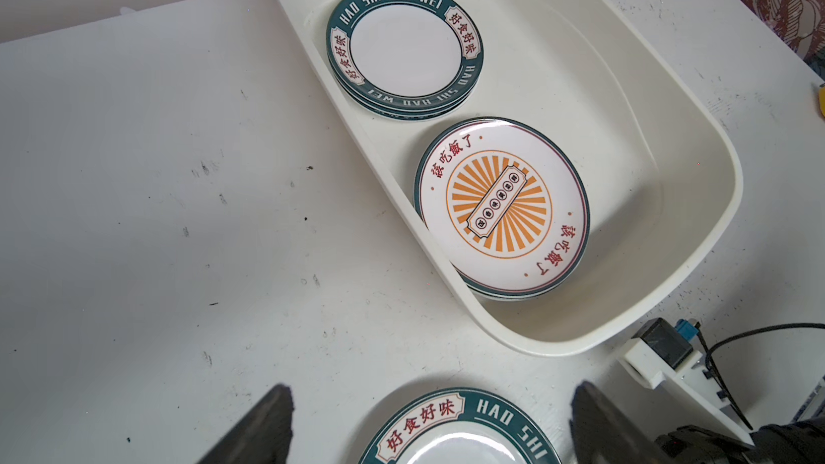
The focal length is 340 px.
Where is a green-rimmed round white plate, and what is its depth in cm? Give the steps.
Position in the image: (458, 455)
Opposite edges: (366, 450), (554, 450)
Apparent size = 554 − 366 = 188 px
Real size ≈ 15.1 cm
Depth = focal length × real size ÷ apparent size = 340 × 15.1 ÷ 188 = 27.3 cm
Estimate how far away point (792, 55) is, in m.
0.564
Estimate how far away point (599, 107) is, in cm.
42.3
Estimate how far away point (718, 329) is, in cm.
35.8
